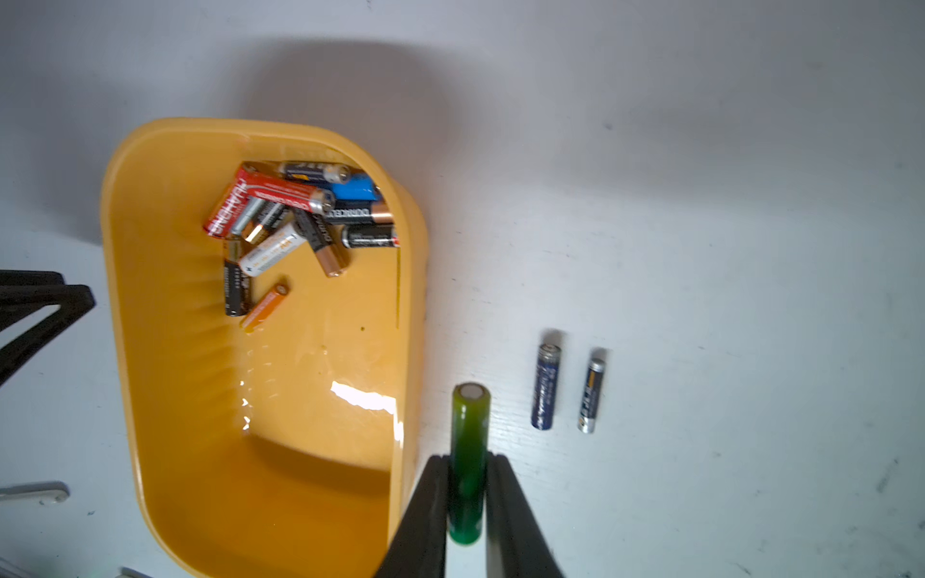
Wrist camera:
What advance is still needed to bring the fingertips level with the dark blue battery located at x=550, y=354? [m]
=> 0.09 m
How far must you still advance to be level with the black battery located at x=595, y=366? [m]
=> 0.09 m
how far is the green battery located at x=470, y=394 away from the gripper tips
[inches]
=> 1 in
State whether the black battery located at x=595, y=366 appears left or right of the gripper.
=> right
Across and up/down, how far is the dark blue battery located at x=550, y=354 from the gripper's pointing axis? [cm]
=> 5 cm right, 3 cm down
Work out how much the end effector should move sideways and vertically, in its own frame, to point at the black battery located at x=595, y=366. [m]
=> 0.08 m right, 0.03 m down
